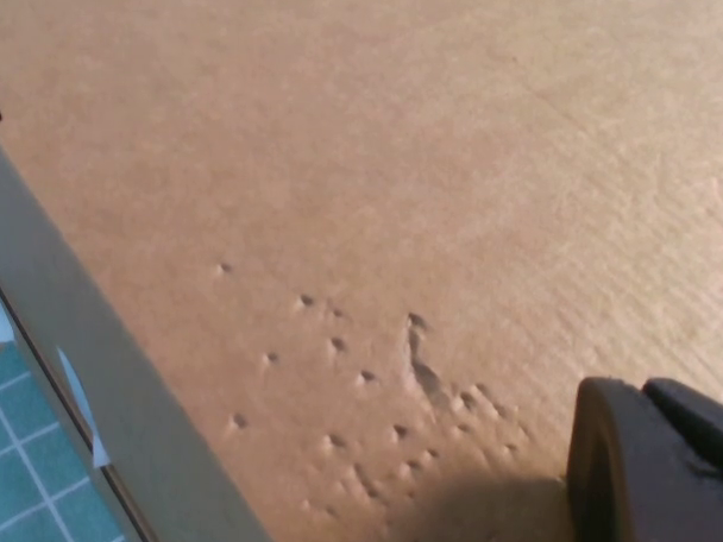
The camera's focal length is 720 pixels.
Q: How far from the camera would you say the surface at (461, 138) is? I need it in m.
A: 0.160 m
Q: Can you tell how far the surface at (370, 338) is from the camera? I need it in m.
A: 0.127 m
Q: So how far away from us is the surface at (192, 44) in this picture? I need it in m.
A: 0.167 m
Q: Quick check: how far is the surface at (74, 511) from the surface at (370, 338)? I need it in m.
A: 0.307 m
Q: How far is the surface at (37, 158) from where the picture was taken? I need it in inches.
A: 5.6 in
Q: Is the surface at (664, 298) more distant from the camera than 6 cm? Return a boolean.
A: true
